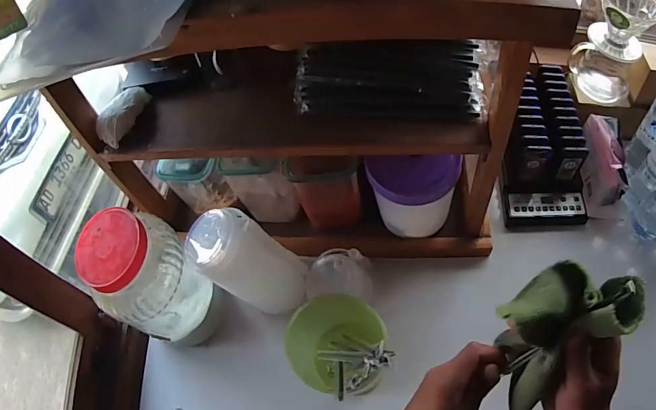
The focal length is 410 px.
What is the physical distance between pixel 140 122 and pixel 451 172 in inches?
16.81

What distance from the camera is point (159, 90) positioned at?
54.4cm

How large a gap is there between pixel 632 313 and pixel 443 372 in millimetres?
164

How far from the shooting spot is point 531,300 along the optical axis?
9.38 inches

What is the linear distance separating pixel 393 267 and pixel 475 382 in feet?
1.110

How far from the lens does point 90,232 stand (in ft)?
1.567

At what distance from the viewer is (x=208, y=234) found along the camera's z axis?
523mm

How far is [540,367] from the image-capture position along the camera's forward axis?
27.2cm

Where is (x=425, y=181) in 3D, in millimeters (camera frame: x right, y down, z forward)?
(120, -29, 499)

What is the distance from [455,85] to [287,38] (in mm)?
241

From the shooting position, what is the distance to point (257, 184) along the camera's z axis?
667mm

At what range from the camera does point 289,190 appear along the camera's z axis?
674 mm

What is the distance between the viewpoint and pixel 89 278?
44.2 centimetres

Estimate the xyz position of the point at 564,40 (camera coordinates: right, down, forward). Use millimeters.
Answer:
(177, -126, 259)

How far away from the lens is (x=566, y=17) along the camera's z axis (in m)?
0.244

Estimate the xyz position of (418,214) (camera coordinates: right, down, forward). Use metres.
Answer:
(0.134, 0.014, 0.604)

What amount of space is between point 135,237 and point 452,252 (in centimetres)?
46.1
